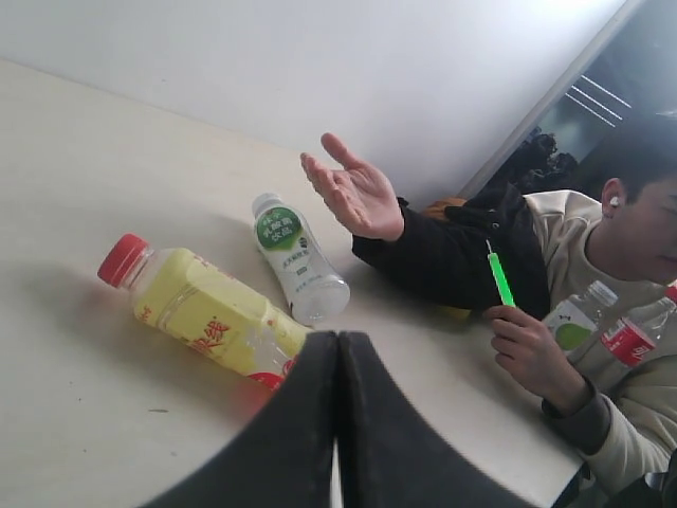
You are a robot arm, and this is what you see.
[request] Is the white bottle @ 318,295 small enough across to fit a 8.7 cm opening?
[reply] yes
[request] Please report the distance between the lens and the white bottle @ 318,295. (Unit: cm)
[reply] Roughly 52.7 cm.
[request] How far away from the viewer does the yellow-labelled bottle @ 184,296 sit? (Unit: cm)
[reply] I'd say 38.6 cm.
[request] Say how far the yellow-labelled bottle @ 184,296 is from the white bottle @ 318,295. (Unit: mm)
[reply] About 171 mm.
